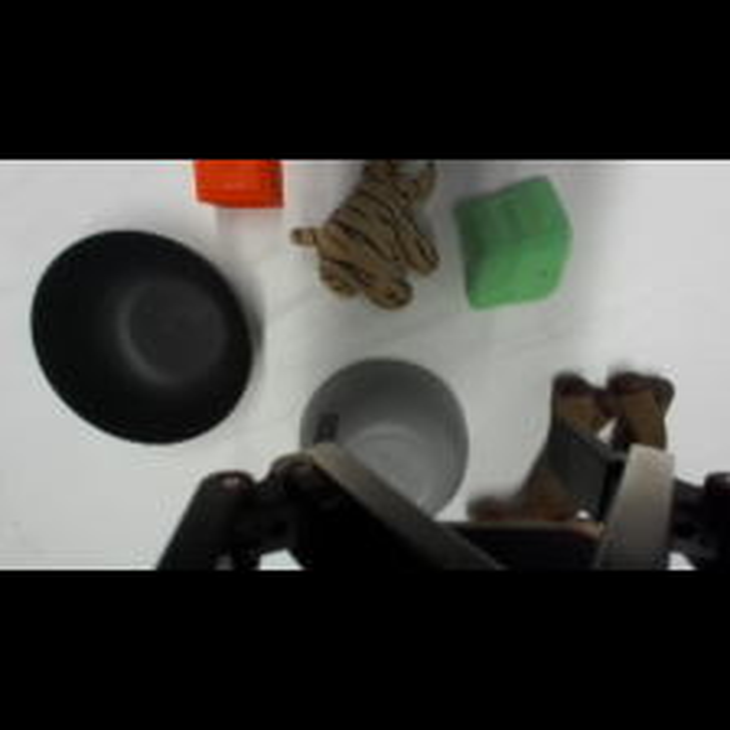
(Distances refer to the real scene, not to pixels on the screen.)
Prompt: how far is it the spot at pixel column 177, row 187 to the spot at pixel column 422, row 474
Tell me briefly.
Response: About 33.4 centimeters apart.

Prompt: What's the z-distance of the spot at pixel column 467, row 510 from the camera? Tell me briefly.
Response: 43.4 centimeters from the camera.

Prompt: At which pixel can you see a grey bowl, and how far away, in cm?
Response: column 386, row 428, 34.5 centimeters

